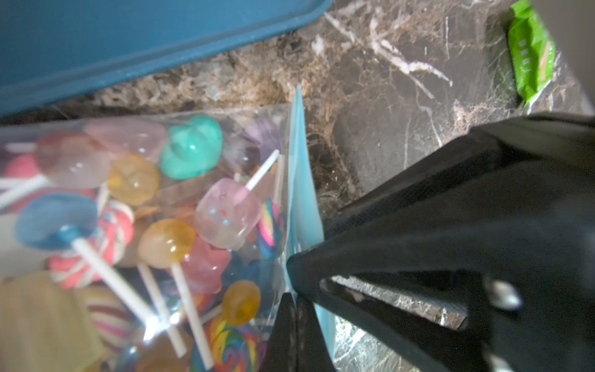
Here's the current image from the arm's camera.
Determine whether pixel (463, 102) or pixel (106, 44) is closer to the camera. Pixel (106, 44).
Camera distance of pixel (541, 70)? 18.2 centimeters.
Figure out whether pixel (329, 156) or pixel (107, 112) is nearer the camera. Pixel (107, 112).
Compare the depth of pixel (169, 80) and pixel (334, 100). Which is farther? Pixel (334, 100).
